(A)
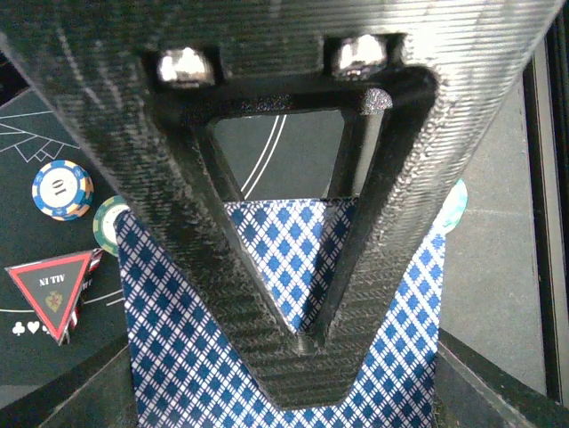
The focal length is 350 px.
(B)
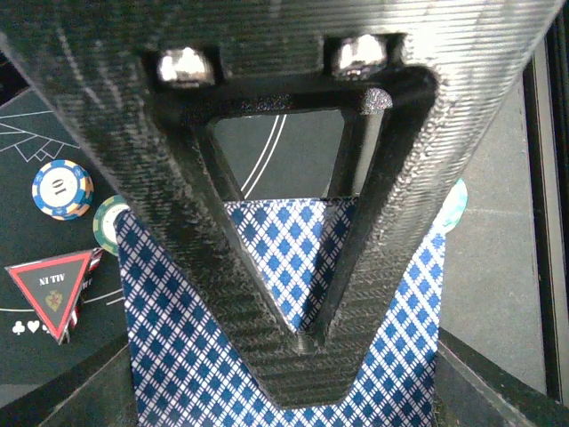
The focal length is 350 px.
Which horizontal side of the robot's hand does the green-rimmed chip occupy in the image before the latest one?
left
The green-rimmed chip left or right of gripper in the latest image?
left
